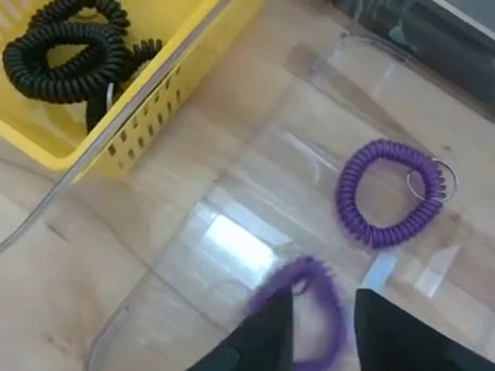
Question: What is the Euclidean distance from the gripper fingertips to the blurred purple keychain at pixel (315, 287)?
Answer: 7.8 cm.

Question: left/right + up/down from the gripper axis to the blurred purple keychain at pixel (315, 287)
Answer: 0.3 cm to the right / 3.3 cm down.

